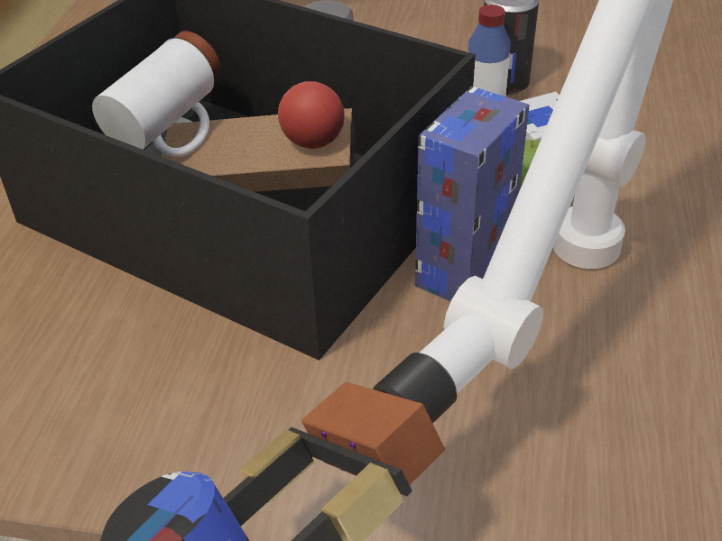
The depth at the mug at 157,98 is 90.3 cm.
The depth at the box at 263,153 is 95.3 cm.
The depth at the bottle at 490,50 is 107.7 cm.
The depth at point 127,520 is 55.3 cm.
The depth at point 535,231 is 69.8 cm.
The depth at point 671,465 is 76.2 cm.
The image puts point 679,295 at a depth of 90.9 cm.
